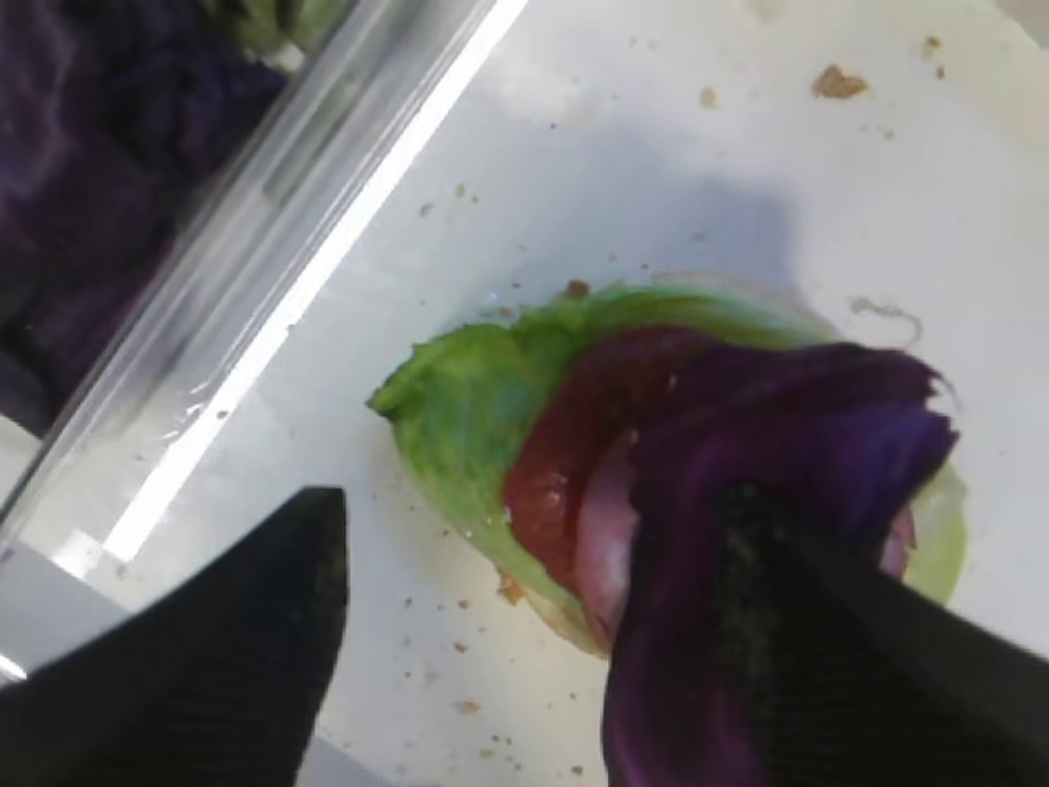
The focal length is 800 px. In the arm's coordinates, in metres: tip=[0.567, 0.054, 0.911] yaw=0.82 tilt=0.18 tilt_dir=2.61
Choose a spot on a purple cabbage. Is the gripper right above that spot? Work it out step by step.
Purple cabbage: at (828, 427)
Going straight down, the gripper lands at: (537, 458)
Offset right in the picture ≈ 0.044 m
Offset up in the picture ≈ 0.018 m
Picture right, in the arm's axes = (cos(yaw), sin(yaw)) = (cos(0.82), sin(0.82)) = (0.682, 0.731)
Picture up, in the arm's axes = (-sin(yaw), cos(yaw)) = (-0.731, 0.682)
Move = offset right × picture right + offset up × picture up = 0.044 × (0.682, 0.731) + 0.018 × (-0.731, 0.682) = (0.017, 0.044) m
Goal = tip + move = (0.567, 0.054) + (0.017, 0.044) = (0.584, 0.098) m
Length of the move = √(0.017² + 0.044²) = 0.047 m
Lined up (within 0.02 m)? 0.047 ≥ 0.02, so no
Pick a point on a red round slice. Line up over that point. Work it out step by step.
Red round slice: at (625, 373)
Going straight down, the gripper lands at: (537, 458)
Offset right in the picture ≈ 0.017 m
Offset up in the picture ≈ 0.017 m
Picture right, in the arm's axes = (cos(yaw), sin(yaw)) = (cos(0.82), sin(0.82)) = (0.682, 0.731)
Picture up, in the arm's axes = (-sin(yaw), cos(yaw)) = (-0.731, 0.682)
Move = offset right × picture right + offset up × picture up = 0.017 × (0.682, 0.731) + 0.017 × (-0.731, 0.682) = (-0.001, 0.024) m
Goal = tip + move = (0.567, 0.054) + (-0.001, 0.024) = (0.566, 0.078) m
Length of the move = √((-0.001)² + 0.024²) = 0.024 m
Lined up to begin with (within 0.02 m)? 0.024 ≥ 0.02, so no
